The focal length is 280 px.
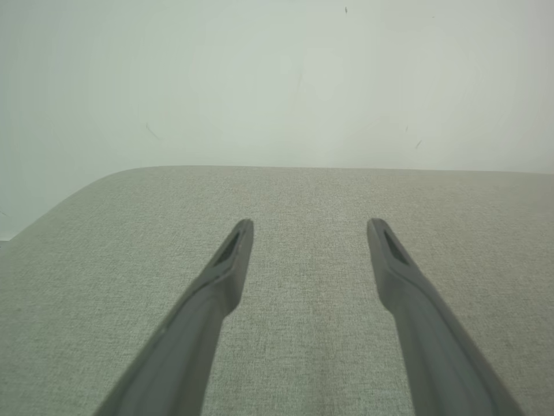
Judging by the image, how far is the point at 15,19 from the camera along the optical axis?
55.2 cm

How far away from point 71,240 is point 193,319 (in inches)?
12.56

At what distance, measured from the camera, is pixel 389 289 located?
8.0cm

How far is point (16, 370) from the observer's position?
7.57 inches

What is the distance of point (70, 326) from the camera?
0.718 ft

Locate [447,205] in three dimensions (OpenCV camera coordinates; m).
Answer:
(0.218, -0.004, 0.333)

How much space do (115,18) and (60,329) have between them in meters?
0.56

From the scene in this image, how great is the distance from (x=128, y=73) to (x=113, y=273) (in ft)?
1.57

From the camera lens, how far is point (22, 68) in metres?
0.59

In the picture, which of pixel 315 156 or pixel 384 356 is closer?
pixel 384 356

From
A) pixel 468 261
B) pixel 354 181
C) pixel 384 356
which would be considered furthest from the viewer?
pixel 354 181

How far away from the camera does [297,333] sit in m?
0.20

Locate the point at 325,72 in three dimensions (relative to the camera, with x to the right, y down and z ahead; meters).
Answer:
(0.097, -0.269, 0.552)

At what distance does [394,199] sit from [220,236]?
0.22 m

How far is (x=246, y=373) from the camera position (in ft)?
0.59

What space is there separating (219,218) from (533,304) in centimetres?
31.3

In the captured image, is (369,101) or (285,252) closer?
(285,252)

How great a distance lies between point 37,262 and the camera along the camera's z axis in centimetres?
29.0

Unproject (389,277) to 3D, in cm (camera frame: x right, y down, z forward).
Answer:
(3.4, 2.1, 7.9)

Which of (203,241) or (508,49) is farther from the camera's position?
(508,49)

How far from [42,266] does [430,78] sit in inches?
26.69

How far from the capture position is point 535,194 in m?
0.36

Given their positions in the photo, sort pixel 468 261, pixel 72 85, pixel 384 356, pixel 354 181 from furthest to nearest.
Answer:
pixel 72 85 > pixel 354 181 > pixel 468 261 > pixel 384 356
